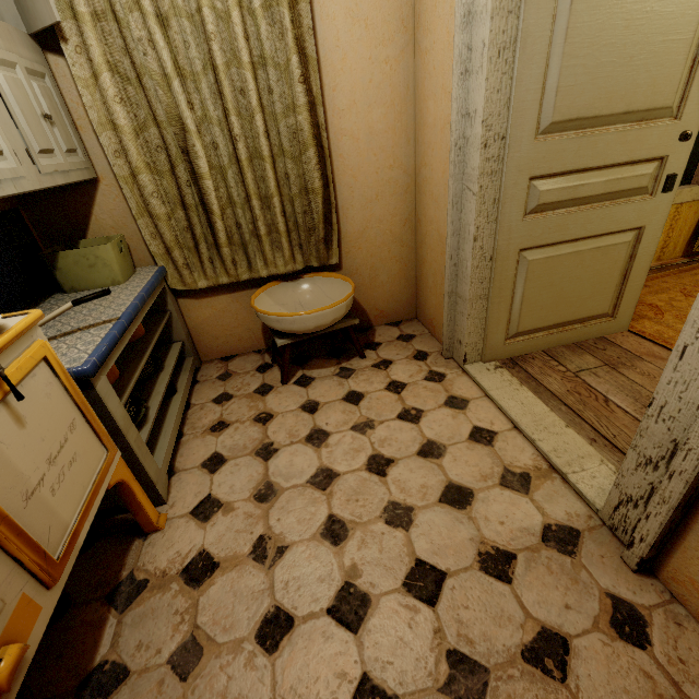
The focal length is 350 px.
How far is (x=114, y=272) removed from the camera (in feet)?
6.55

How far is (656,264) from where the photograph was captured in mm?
3359

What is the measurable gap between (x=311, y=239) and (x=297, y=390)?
1.02m

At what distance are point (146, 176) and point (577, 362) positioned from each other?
2885 millimetres

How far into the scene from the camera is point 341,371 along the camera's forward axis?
2463 mm

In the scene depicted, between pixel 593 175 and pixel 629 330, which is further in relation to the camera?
pixel 629 330

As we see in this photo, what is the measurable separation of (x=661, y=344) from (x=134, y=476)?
3196 millimetres

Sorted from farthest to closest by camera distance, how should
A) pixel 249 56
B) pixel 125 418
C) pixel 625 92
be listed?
1. pixel 249 56
2. pixel 625 92
3. pixel 125 418

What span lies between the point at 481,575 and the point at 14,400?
157 centimetres

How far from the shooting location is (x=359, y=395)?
2217 millimetres

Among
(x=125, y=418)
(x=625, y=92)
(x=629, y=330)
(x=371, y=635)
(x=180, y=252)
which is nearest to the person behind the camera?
(x=371, y=635)

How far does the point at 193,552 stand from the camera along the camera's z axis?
1467 millimetres

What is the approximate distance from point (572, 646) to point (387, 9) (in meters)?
3.02

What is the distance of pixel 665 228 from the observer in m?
3.17

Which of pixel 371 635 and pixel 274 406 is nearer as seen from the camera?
pixel 371 635

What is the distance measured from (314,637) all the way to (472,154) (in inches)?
84.3

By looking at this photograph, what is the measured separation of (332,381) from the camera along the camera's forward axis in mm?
2375

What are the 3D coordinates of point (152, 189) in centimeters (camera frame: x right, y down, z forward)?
(-117, -95, 207)

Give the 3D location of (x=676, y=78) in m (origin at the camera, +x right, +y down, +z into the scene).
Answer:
(1.57, -1.30, 1.68)

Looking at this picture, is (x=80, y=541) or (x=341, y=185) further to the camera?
(x=341, y=185)

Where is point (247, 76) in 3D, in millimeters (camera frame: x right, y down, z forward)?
(-555, -1480, 1898)

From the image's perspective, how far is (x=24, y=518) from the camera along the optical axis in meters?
0.88

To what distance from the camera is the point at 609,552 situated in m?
1.30
